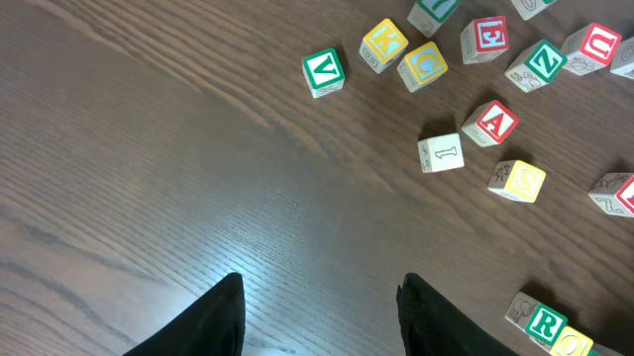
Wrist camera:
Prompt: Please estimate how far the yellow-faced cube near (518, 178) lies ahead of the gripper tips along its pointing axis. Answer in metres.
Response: 0.183 metres

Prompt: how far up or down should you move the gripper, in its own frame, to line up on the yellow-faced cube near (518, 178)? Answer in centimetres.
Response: down 5.2 centimetres

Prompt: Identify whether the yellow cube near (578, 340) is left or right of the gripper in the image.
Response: right

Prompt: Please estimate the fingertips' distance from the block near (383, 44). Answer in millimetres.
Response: 248 millimetres

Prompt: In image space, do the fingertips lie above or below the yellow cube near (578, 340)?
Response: above

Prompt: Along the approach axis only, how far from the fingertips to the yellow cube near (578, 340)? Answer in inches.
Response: 4.7 inches

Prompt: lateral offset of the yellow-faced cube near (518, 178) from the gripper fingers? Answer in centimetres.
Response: right 17.6 centimetres

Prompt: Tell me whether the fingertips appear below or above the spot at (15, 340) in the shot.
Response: above

